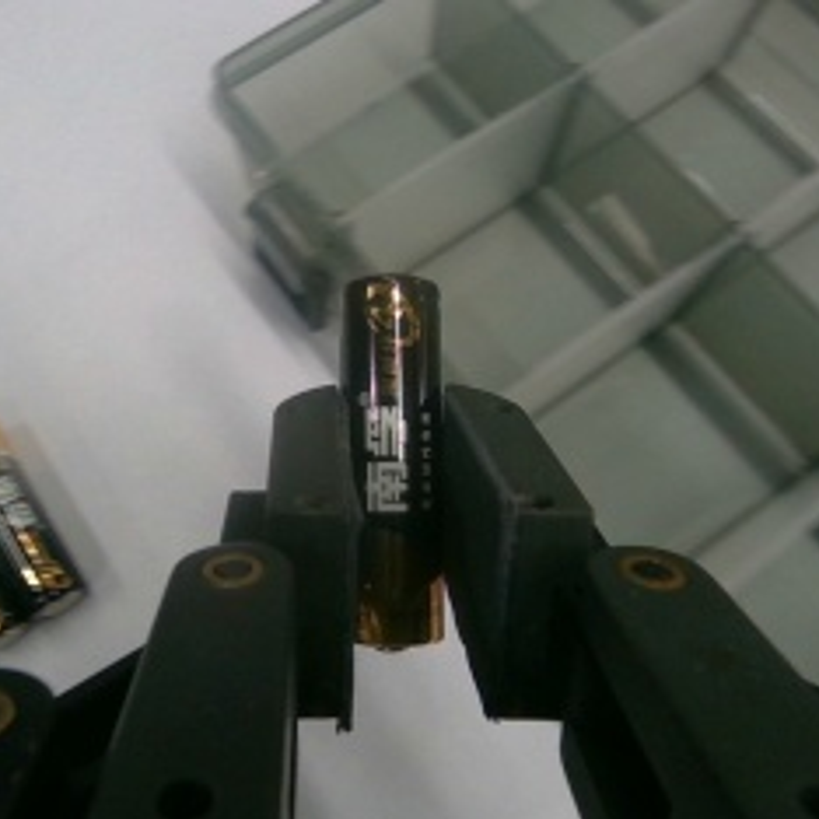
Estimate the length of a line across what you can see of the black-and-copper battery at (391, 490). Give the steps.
Actual span ≈ 4.8 cm
Endpoints: (389, 277), (394, 648)
Span in pixels = √((394 - 389)² + (648 - 277)²) = 371 px
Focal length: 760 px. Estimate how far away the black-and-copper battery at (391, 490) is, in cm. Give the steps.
Depth = focal length × actual span / span in pixels = 760 × 4.8 / 371 = 9.8 cm
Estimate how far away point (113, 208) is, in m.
0.21
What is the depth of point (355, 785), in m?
0.16
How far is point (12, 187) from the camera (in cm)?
21.1
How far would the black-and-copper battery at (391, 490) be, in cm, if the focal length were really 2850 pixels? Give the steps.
Depth = focal length × actual span / span in pixels = 2850 × 4.8 / 371 = 36.9 cm
